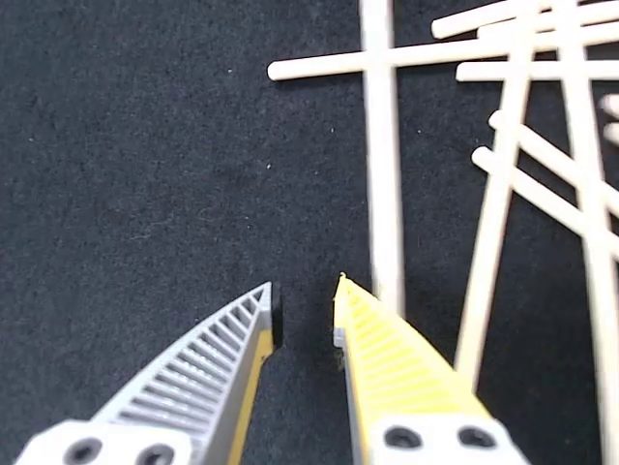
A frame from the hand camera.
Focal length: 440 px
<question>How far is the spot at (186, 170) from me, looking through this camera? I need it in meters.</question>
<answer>0.153 m</answer>
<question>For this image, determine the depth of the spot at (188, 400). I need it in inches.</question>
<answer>3.4 in</answer>
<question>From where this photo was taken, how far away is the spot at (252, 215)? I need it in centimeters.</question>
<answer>14.7 cm</answer>
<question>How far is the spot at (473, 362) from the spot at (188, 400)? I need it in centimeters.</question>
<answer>8.7 cm</answer>
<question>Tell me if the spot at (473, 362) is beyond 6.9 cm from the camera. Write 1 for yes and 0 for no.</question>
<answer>1</answer>
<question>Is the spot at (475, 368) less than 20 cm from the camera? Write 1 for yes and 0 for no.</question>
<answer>1</answer>
